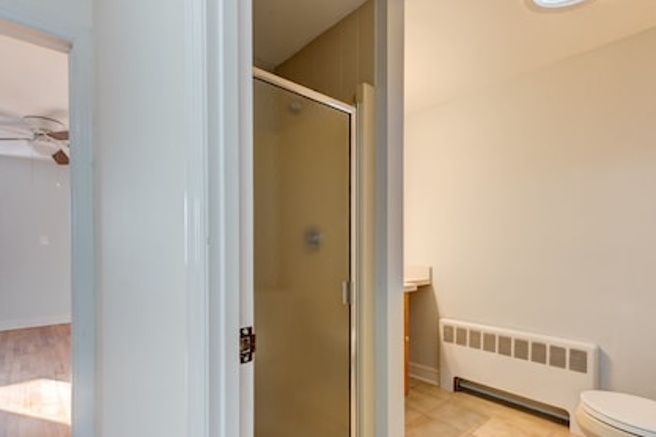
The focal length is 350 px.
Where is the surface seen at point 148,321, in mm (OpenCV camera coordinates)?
(-456, 267, 836)

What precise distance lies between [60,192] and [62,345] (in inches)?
84.4

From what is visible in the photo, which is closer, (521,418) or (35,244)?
(521,418)

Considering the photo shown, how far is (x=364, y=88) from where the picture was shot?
5.35 feet

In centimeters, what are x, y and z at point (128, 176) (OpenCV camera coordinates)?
(-60, -11, 103)

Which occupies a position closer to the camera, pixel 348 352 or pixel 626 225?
pixel 348 352

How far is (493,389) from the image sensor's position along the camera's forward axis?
90.2 inches

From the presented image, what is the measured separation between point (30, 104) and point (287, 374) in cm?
306

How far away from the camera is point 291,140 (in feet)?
4.59

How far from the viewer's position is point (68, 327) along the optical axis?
4.40 m

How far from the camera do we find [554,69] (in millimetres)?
2253

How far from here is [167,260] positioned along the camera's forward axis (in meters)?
0.74

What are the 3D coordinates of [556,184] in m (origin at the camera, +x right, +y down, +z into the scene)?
(1.37, -0.18, 2.18)

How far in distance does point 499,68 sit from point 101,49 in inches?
85.6

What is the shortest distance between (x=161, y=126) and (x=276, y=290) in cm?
71

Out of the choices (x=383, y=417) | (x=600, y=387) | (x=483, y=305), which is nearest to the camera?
(x=383, y=417)

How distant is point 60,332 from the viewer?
410cm

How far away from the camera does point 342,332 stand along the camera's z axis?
1491 mm

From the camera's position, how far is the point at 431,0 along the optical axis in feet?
5.77

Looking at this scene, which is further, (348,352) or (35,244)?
(35,244)

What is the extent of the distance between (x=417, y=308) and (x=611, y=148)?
1.57m

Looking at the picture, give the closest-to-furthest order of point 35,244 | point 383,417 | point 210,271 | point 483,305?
point 210,271 → point 383,417 → point 483,305 → point 35,244

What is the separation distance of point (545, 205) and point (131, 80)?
227 centimetres
